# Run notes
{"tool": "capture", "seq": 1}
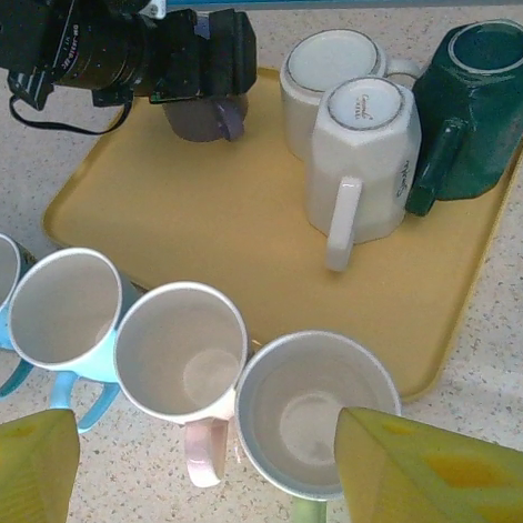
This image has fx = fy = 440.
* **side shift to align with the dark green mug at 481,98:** 6.9 in to the right.
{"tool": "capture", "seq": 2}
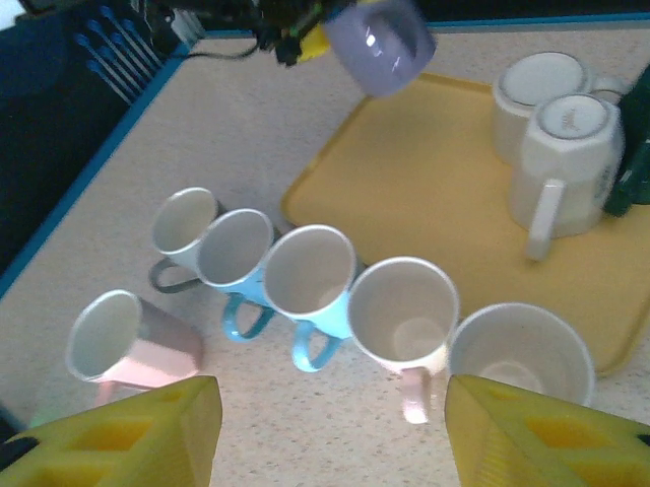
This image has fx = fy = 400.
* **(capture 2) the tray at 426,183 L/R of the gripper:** Right.
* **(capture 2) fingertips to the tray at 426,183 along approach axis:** 14.4 in.
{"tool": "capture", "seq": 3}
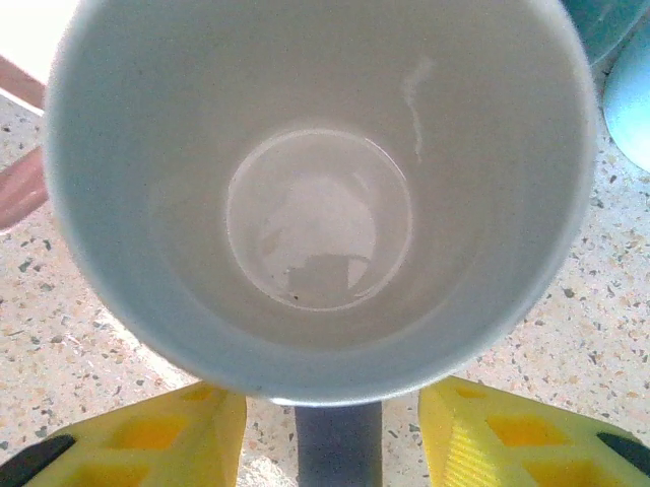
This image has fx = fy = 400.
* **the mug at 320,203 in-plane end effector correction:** 0.2 in to the left / 0.9 in up.
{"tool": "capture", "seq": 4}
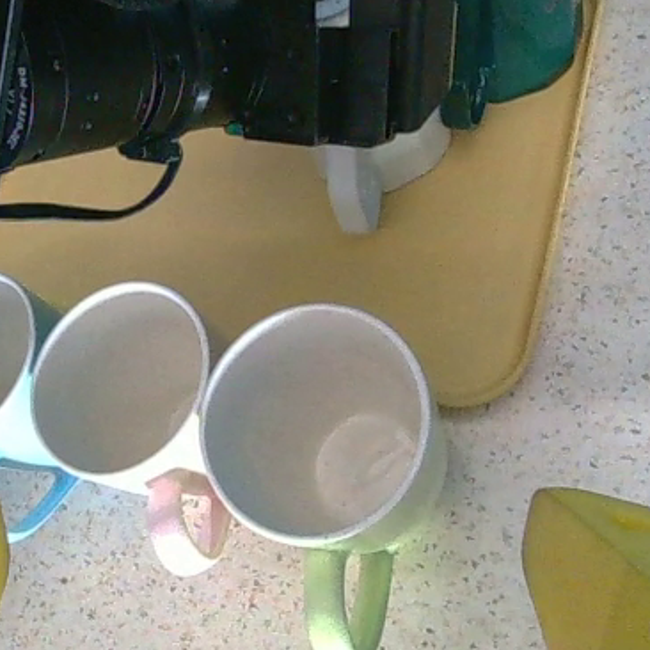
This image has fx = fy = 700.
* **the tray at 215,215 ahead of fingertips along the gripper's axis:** 12.7 in.
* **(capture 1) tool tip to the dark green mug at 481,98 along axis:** 8.8 in.
